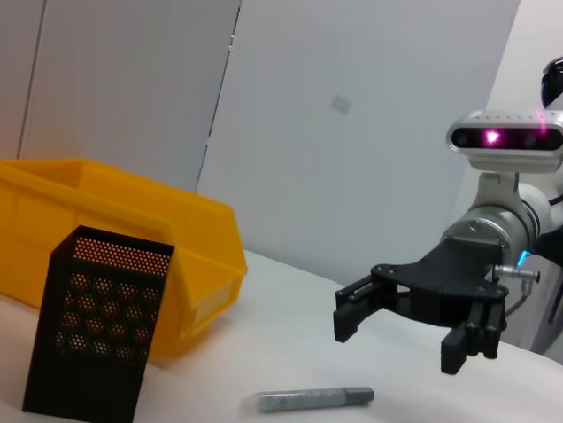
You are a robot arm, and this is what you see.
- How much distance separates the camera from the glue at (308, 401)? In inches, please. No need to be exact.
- approximately 18 in
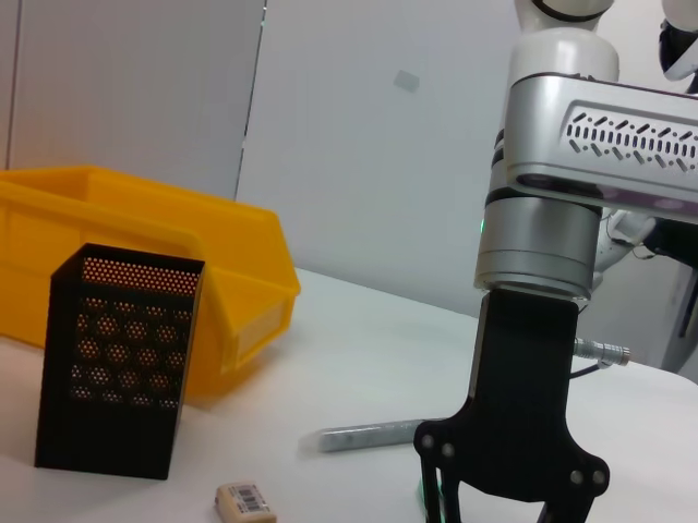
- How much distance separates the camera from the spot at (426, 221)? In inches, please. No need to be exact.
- approximately 34 in
